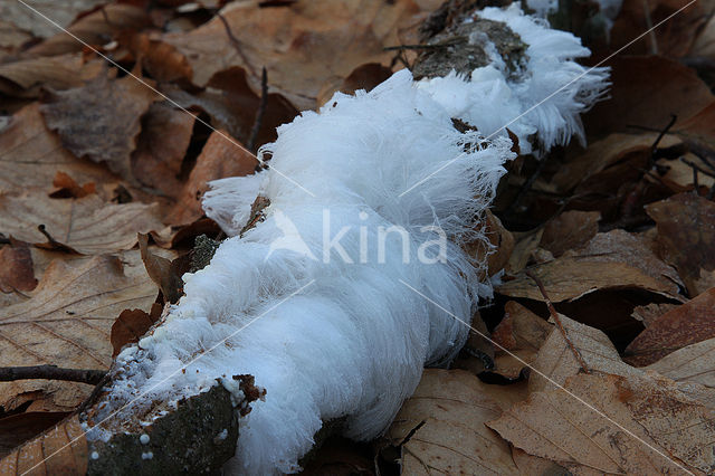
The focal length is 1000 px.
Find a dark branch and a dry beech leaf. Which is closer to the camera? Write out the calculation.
Dark branch: pixel (259, 111), depth ≈ 42.6 cm
Dry beech leaf: pixel (598, 270), depth ≈ 34.5 cm
Depths: 34.5 < 42.6
Closer to the camera: dry beech leaf
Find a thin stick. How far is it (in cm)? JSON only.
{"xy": [559, 322], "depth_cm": 31.2}
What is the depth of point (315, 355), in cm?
26.7
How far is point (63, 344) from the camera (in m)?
0.316
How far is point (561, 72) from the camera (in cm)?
37.7
